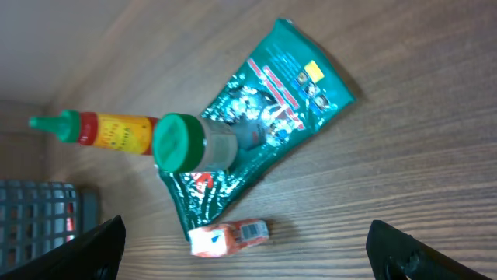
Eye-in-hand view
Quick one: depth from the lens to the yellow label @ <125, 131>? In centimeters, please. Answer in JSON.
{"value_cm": 34.4}

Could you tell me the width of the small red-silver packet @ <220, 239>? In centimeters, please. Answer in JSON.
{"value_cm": 2.9}

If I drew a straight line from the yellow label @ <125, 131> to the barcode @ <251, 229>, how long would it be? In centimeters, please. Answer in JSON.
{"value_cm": 21.5}

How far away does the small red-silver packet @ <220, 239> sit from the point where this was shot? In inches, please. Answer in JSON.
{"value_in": 9.6}

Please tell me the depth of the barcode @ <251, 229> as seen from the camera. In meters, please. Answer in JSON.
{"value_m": 0.270}

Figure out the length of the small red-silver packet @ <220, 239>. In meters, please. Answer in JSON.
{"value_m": 0.085}

